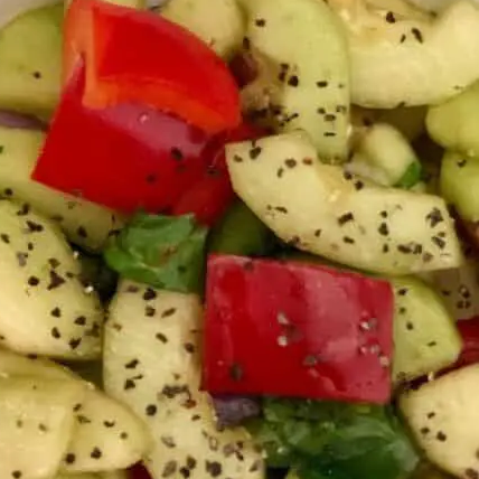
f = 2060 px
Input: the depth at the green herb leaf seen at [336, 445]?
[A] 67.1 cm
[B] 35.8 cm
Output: B
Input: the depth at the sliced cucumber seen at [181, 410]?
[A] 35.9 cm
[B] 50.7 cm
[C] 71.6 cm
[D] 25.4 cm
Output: A
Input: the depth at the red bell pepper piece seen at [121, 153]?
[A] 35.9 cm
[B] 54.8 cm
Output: A
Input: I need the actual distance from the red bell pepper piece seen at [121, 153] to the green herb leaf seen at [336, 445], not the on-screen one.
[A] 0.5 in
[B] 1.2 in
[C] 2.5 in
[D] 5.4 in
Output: C
